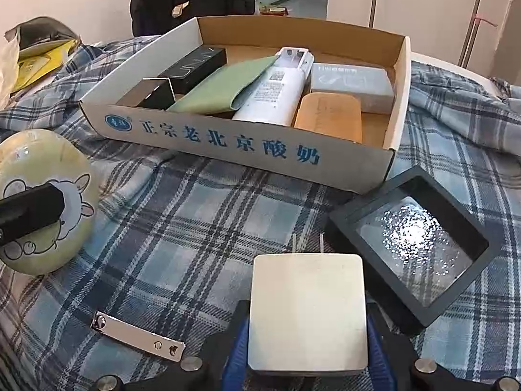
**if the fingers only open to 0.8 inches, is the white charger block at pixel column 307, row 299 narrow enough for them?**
no

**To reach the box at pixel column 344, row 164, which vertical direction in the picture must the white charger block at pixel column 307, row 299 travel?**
up

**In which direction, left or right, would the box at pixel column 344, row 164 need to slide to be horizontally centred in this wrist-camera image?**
left

